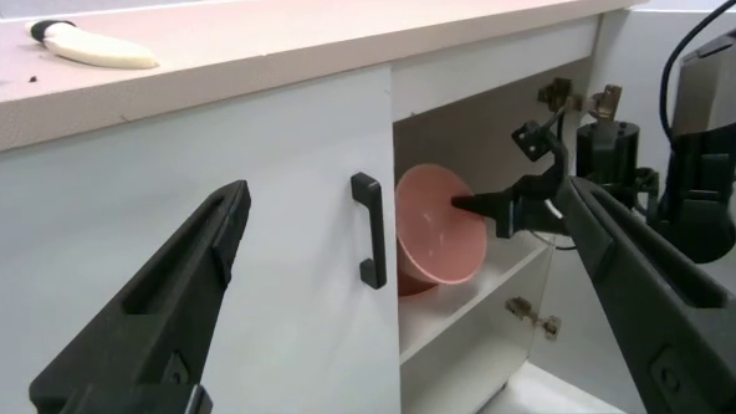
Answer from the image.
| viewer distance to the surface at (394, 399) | 47 centimeters. |
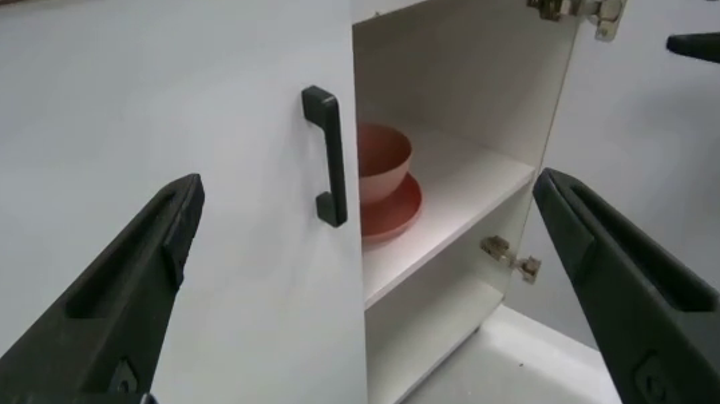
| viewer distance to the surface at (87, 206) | 20 centimeters. |
